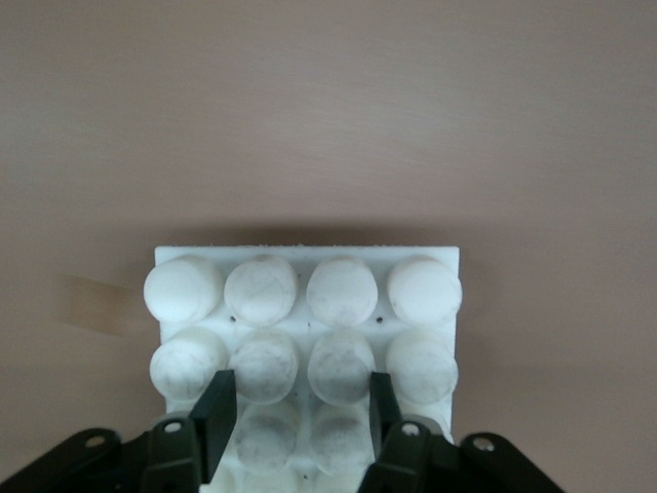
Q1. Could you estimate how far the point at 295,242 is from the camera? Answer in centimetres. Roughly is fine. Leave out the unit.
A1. 17

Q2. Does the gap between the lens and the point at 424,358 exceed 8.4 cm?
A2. Yes

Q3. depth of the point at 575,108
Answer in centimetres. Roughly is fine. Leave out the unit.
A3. 16

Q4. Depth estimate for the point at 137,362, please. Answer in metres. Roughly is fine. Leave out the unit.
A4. 0.18

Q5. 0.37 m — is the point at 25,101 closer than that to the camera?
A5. Yes

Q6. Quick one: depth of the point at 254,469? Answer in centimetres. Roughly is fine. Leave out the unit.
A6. 15

